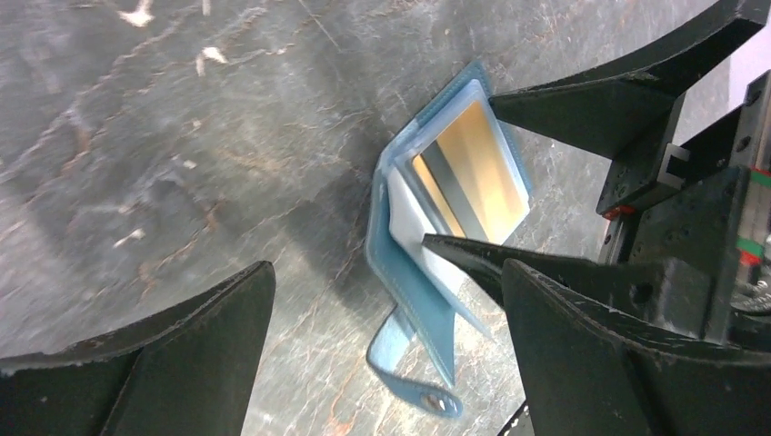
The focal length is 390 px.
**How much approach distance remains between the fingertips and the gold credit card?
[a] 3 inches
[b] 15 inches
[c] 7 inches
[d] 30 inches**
[a]

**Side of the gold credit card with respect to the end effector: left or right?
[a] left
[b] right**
[b]

